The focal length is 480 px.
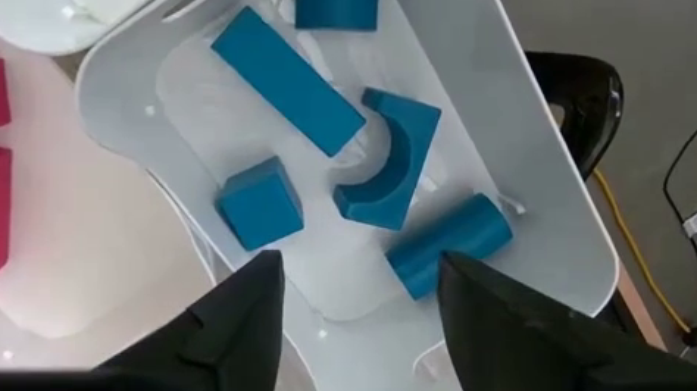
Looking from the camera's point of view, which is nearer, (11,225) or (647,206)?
(11,225)

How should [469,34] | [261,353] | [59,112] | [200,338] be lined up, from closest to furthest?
[200,338], [261,353], [469,34], [59,112]

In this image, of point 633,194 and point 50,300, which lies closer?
point 50,300

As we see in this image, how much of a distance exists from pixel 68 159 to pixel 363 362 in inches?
7.01

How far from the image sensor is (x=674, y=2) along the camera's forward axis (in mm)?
1193

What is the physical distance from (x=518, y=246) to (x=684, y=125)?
1.313 m

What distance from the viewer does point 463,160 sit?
0.857 ft

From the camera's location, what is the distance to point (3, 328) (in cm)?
23.6

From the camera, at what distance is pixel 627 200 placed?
132.8 centimetres

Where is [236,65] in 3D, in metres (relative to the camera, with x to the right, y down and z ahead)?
(-0.050, -0.058, 0.209)

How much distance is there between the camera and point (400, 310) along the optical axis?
0.885ft

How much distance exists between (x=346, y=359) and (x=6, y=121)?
0.650 feet

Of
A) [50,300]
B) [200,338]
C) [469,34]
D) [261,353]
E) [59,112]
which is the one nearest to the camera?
[200,338]

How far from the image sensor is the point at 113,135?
0.530ft

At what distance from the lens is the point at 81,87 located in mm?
143

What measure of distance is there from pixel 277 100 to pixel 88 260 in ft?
0.431

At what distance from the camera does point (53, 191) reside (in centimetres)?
22.6

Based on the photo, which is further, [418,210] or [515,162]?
[418,210]

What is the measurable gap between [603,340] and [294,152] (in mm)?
189

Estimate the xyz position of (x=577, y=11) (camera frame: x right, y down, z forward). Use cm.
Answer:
(52.9, -43.0, 115.4)

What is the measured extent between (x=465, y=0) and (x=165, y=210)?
0.169 meters

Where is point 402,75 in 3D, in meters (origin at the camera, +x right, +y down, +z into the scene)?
(0.026, -0.060, 0.241)

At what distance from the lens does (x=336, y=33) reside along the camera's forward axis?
229 millimetres
